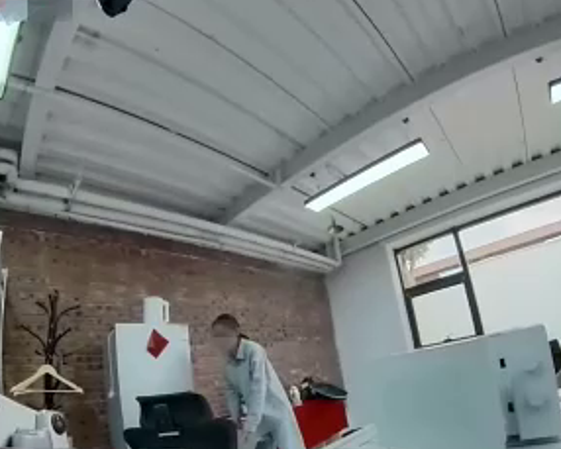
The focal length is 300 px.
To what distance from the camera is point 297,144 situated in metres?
2.64

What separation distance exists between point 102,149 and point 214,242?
1394 mm

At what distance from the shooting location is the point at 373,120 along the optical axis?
2212 mm

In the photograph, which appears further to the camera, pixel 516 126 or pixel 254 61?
pixel 516 126

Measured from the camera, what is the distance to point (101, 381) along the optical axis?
2.03 m

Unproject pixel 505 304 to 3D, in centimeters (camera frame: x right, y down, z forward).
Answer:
(266.4, 82.9, 281.0)

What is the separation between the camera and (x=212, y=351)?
9.173 ft

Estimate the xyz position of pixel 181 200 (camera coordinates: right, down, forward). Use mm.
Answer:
(-997, -256, 3132)

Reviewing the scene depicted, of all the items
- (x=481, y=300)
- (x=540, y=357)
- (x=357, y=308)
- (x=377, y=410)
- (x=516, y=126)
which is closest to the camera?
(x=540, y=357)

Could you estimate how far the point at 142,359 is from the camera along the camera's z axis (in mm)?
1799

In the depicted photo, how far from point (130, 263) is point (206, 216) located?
103.8 centimetres

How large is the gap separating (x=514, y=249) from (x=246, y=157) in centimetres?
319.8

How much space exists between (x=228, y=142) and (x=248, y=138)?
0.528 ft

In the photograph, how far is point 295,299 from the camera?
393.4 centimetres

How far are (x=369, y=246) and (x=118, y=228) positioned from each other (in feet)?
10.27

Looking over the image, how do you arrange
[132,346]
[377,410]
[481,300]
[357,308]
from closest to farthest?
[377,410] < [132,346] < [481,300] < [357,308]

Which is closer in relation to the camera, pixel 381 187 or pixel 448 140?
pixel 448 140

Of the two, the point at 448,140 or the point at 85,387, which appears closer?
the point at 85,387

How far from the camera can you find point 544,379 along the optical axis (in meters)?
0.38

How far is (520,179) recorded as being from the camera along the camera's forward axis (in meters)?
2.84

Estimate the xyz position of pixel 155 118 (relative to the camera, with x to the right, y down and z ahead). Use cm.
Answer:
(-90.5, -78.6, 223.1)

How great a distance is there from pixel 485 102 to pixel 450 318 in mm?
2564

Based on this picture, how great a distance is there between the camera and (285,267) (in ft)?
13.32
